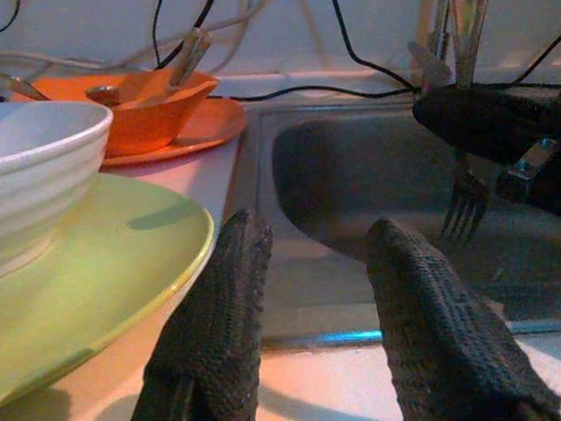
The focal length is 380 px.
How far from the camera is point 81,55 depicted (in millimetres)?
520

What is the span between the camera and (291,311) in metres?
0.165

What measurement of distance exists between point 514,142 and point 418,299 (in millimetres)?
139

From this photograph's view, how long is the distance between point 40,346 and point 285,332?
96 mm

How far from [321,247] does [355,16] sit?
16.92 inches

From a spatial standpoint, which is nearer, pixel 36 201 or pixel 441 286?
pixel 441 286

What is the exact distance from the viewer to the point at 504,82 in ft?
1.847

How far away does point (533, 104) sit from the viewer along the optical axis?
0.164 metres

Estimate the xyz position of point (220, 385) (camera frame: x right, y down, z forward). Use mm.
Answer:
(-9, 27, 57)

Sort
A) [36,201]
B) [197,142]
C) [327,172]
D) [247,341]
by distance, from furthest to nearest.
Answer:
1. [327,172]
2. [197,142]
3. [36,201]
4. [247,341]

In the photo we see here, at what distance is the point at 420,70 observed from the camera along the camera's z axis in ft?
1.770

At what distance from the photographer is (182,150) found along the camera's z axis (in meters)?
0.343

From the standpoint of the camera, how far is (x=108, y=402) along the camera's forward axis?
0.133m

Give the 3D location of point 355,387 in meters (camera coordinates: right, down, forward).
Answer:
(0.027, 0.065, 0.136)

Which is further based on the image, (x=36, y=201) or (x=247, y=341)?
(x=36, y=201)

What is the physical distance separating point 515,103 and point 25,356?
0.762 ft

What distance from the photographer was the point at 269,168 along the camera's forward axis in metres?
0.333

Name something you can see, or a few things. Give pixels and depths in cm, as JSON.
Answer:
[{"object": "thin metal fork", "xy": [466, 204], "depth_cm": 21.5}]
